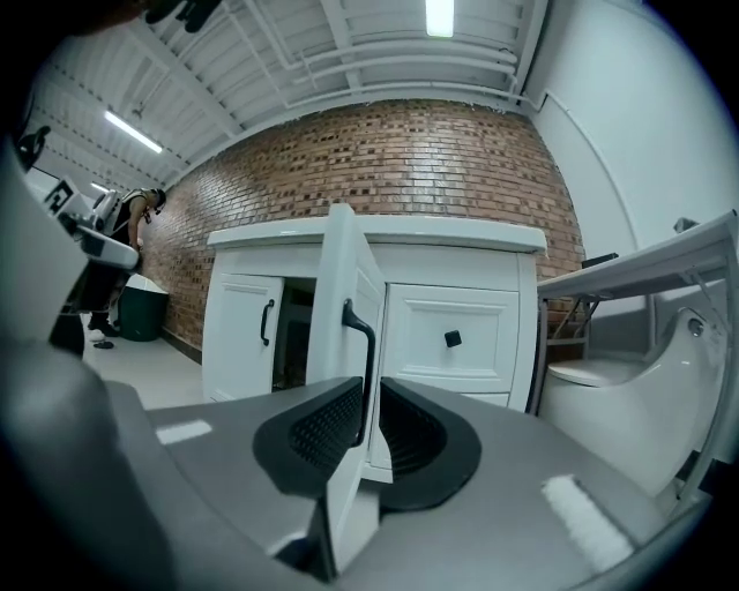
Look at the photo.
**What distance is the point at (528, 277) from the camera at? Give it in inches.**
About 12.1in.

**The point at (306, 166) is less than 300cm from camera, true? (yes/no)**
Yes.

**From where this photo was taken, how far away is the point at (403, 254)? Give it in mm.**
About 375mm.

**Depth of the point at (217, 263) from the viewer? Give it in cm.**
About 50.3cm.

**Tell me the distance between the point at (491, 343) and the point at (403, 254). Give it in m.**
About 0.265m.

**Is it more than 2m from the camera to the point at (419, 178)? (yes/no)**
No.

